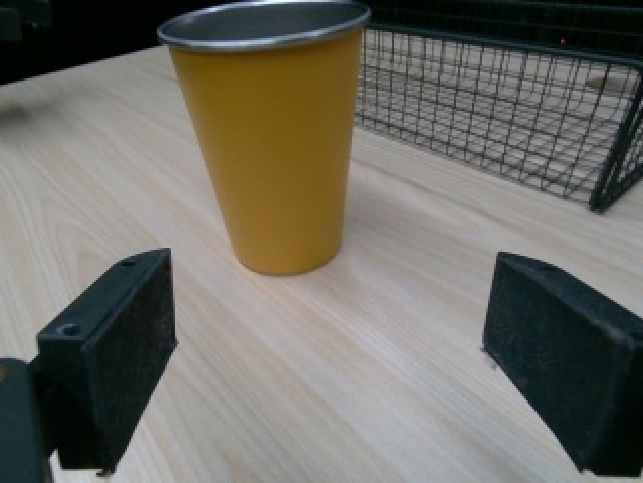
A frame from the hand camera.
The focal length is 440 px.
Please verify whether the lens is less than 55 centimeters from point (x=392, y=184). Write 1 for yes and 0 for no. 1
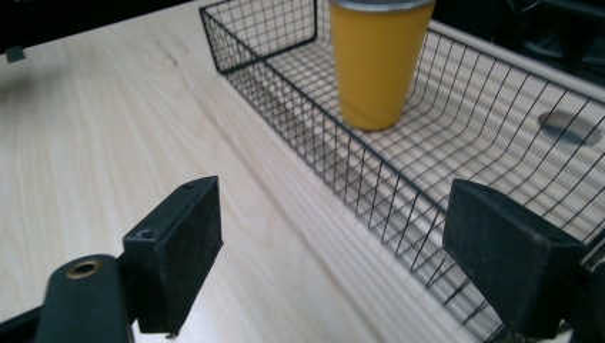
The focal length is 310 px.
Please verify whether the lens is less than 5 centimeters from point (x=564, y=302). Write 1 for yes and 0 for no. 0
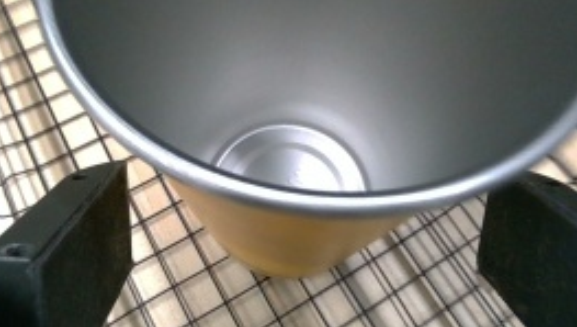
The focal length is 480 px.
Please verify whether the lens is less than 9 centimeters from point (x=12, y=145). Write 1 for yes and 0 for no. 0
